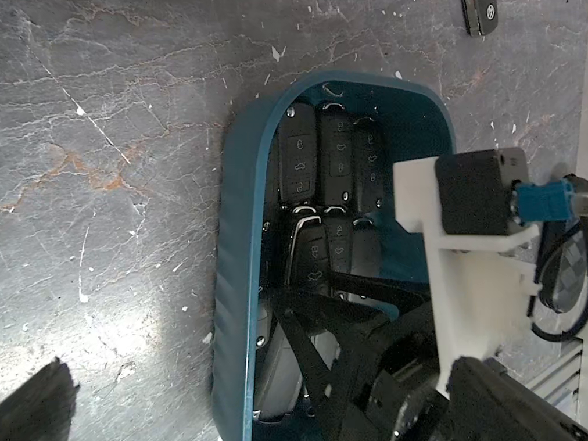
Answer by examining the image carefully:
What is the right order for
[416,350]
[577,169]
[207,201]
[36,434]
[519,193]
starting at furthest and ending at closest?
[577,169]
[207,201]
[416,350]
[519,193]
[36,434]

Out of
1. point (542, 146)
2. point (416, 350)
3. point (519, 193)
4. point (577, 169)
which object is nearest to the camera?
point (519, 193)

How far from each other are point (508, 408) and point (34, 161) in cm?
20.4

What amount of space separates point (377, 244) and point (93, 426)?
0.720 ft

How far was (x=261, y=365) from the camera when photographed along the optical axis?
10.92 inches

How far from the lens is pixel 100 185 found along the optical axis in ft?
0.662

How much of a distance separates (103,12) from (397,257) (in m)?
0.256

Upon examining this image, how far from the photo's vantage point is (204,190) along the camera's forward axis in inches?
9.43

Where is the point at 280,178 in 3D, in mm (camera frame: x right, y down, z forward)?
(-9, -26, 249)

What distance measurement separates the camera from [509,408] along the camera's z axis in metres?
0.084

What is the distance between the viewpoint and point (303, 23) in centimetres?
25.9

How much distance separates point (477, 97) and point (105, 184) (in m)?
0.365

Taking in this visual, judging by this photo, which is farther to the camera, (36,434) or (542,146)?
(542,146)

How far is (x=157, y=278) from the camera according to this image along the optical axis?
0.233m

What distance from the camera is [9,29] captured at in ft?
0.532

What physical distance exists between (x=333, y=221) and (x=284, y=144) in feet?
0.225

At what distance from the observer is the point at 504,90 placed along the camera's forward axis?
43.2 cm

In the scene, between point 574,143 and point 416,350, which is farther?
point 574,143

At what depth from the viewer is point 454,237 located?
169mm

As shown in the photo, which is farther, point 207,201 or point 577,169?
point 577,169

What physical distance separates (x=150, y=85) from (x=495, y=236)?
7.13 inches

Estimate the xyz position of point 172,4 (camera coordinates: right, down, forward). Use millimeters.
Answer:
(-69, -115, 204)

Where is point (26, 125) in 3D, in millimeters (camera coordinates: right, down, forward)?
(-130, -43, 175)
